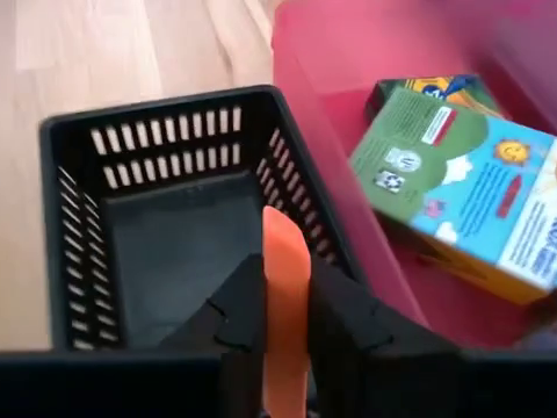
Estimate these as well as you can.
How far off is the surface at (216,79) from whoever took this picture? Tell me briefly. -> 25.9 cm or so.
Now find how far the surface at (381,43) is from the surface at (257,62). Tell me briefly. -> roughly 8.7 cm
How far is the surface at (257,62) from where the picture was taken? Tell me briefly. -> Close to 27.5 cm.
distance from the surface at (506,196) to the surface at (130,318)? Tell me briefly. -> About 17.9 cm.
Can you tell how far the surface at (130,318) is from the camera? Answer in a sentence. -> Its depth is about 17.2 cm.
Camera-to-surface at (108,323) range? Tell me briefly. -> Approximately 15.8 cm.
